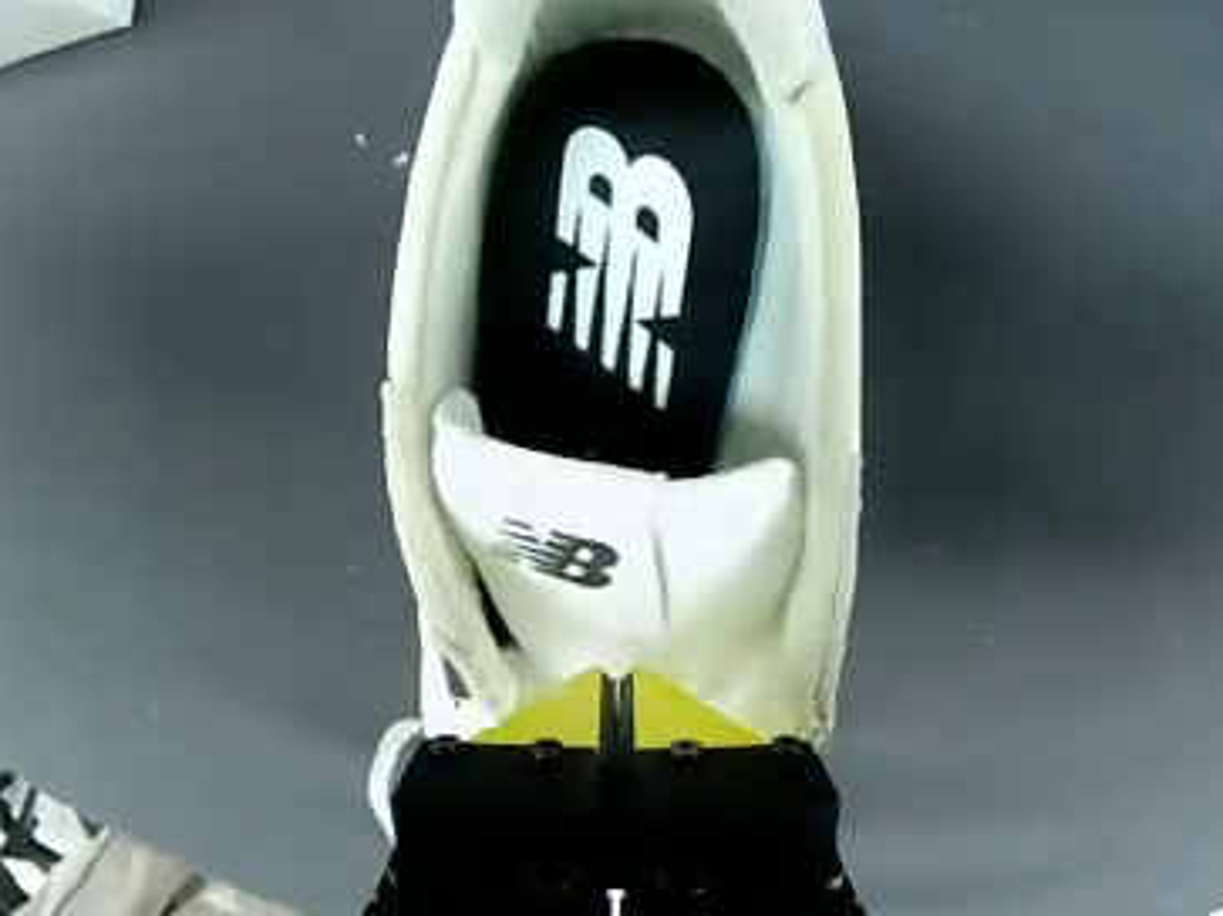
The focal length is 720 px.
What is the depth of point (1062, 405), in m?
0.186
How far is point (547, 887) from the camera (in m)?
0.061
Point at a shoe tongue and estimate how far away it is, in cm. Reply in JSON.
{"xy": [621, 567], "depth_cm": 9.6}
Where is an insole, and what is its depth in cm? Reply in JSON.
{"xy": [621, 220], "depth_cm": 14.9}
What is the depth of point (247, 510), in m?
0.216
